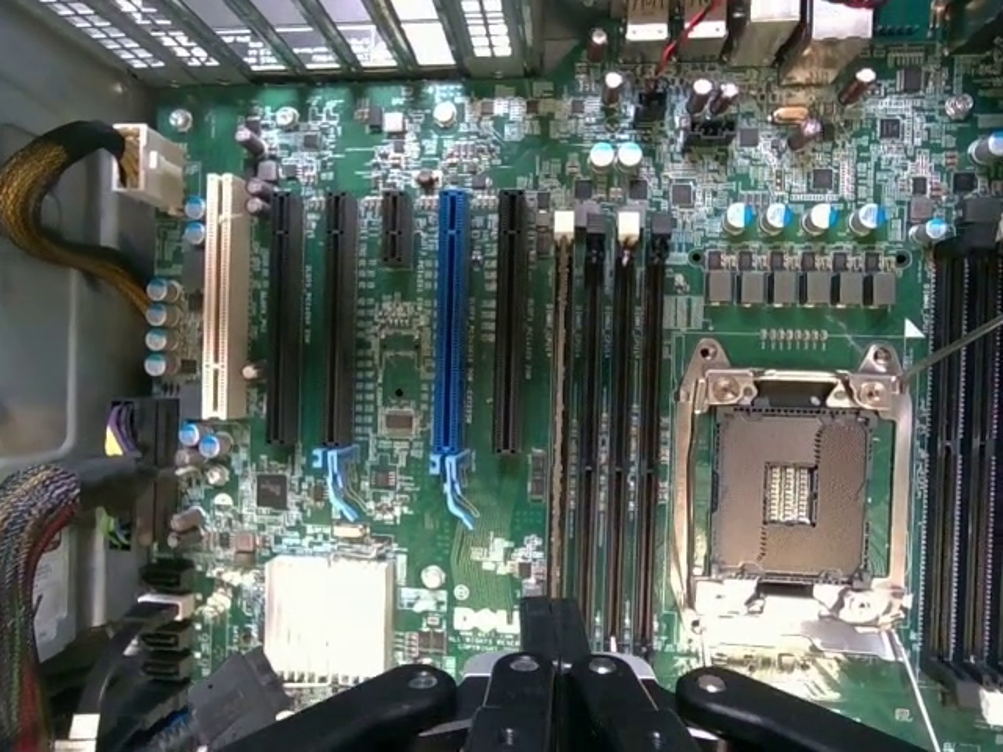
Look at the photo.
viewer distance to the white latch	7.8 inches
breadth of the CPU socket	3.0 inches
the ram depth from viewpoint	7.8 inches
